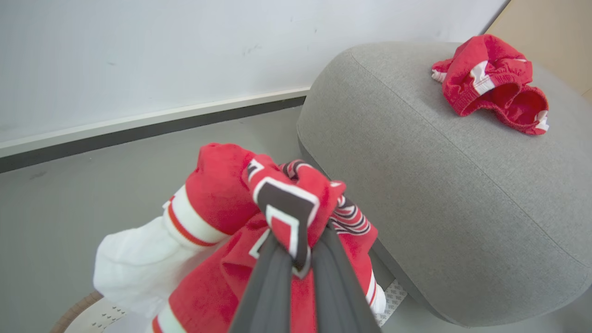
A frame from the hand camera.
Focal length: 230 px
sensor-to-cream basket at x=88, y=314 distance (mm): 247
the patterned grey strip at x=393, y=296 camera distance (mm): 511
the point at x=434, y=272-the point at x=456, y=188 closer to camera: point at x=456, y=188
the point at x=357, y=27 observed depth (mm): 702
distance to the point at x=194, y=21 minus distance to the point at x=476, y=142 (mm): 102
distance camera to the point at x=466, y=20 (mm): 1050
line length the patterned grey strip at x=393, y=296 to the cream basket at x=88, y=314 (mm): 546
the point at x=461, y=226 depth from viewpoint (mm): 329
